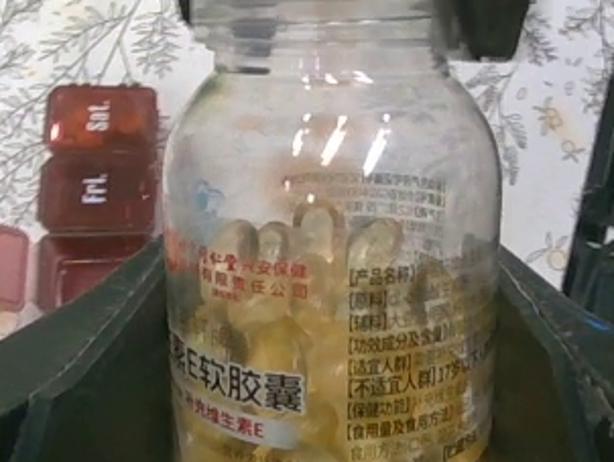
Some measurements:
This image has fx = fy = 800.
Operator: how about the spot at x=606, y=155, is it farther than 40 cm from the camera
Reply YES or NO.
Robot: NO
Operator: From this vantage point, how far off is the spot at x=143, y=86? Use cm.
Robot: ~32.0 cm
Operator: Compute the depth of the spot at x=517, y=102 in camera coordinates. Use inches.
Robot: ~13.3 in
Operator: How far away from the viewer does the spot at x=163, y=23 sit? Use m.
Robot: ~0.332 m
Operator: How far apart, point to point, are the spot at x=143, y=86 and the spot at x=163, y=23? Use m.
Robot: ~0.032 m
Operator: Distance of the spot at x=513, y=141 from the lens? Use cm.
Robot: ~33.2 cm
